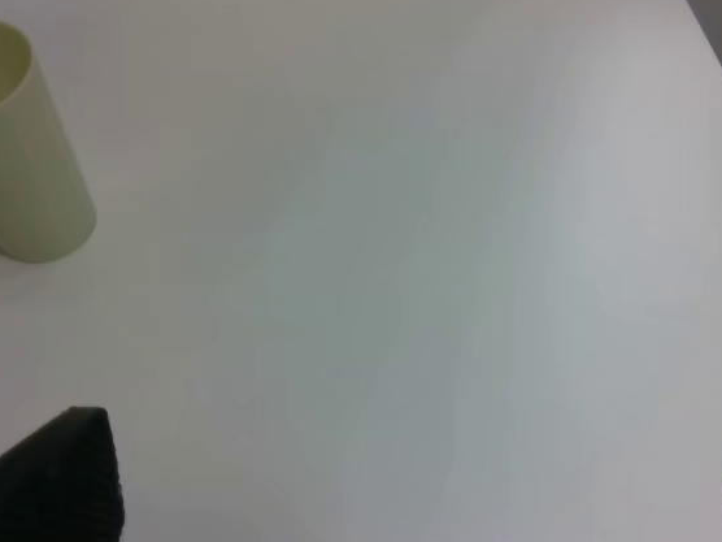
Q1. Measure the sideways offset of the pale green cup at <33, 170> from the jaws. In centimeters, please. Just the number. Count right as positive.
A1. -17.7

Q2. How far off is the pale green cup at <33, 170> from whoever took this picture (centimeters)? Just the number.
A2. 38.5

